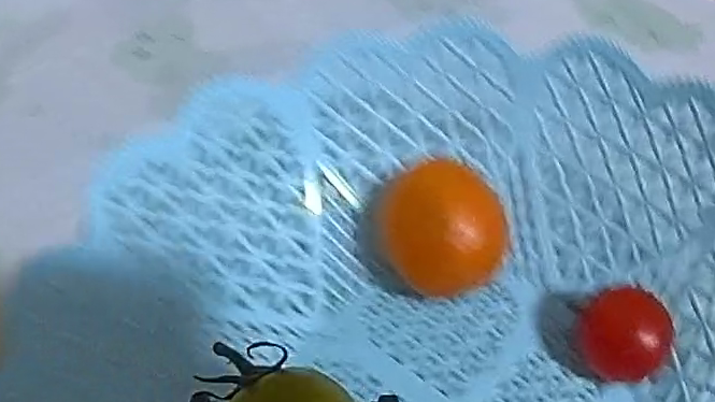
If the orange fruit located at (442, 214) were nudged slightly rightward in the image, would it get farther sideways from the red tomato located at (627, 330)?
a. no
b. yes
a. no
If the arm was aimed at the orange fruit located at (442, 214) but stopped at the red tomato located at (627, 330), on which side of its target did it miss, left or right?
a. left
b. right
b. right
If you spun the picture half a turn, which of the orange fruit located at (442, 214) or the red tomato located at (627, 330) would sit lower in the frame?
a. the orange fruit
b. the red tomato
a. the orange fruit
